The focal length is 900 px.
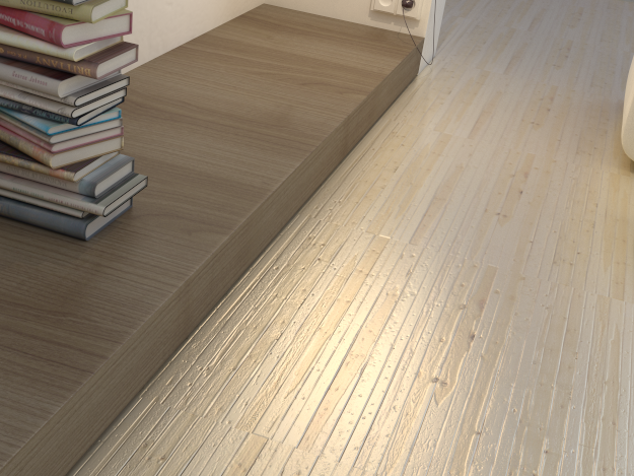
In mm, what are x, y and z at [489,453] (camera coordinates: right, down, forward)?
(324, 404, 1688)

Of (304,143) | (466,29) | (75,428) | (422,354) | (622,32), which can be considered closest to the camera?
(75,428)

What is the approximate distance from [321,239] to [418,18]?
1605 millimetres

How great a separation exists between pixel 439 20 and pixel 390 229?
1.76 metres

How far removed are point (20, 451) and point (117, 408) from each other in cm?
31

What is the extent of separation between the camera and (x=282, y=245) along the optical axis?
230 cm

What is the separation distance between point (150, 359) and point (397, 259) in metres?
0.82

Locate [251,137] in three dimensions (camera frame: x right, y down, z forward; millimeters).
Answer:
(-182, -277, 2484)

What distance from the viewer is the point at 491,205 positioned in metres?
2.69

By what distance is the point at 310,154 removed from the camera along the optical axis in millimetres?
2443

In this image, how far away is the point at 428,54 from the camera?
387 centimetres

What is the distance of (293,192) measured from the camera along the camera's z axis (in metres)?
2.37

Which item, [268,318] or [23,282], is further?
[268,318]

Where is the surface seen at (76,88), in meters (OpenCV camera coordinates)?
(-0.47, -0.29, 1.77)

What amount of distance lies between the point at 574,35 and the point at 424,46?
1422 mm

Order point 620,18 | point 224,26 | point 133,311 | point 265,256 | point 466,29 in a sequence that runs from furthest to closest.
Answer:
point 620,18 → point 466,29 → point 224,26 → point 265,256 → point 133,311

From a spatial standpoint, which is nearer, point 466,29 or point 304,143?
point 304,143

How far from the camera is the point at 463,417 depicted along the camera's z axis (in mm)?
1772

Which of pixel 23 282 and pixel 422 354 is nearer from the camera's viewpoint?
pixel 23 282

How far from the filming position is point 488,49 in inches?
169

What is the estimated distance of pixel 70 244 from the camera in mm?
1848

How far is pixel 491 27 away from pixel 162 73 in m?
2.35

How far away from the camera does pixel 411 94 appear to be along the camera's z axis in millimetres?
3523
